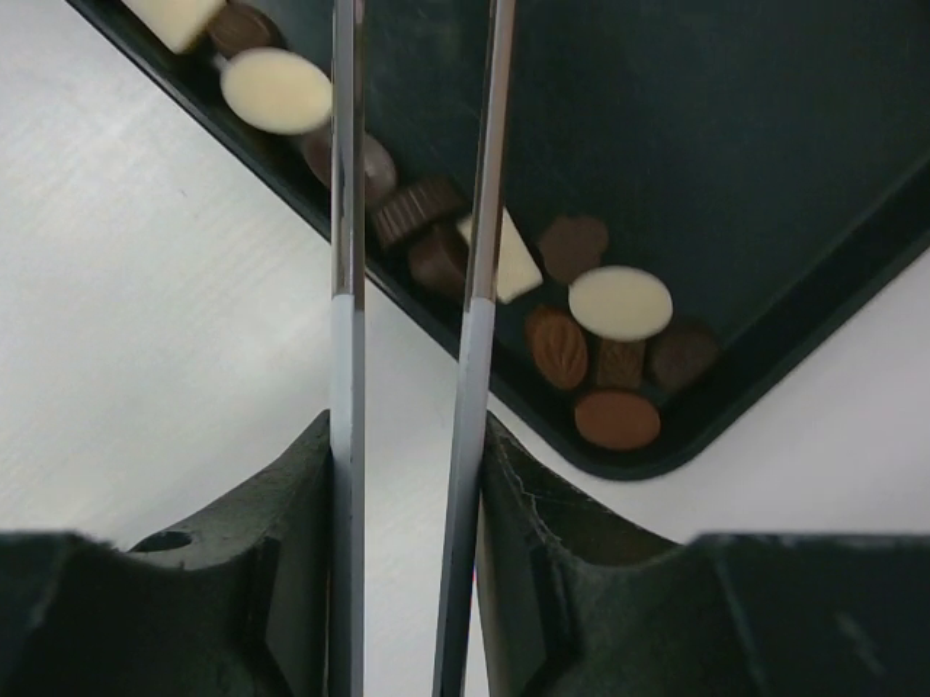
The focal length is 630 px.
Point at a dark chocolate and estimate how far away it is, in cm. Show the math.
Location: (573, 243)
Edges: (543, 263), (605, 225)
Size in pixels = sqrt((605 - 543)^2 + (263 - 225)^2) = 73 px
True size: about 2.7 cm
Depth = focal length * true size / size in pixels = 630 * 2.7 / 73 = 23.3 cm
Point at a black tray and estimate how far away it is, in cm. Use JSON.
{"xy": [778, 134], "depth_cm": 24.6}
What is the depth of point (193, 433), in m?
0.28
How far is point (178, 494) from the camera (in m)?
0.28
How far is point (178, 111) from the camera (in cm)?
24.4
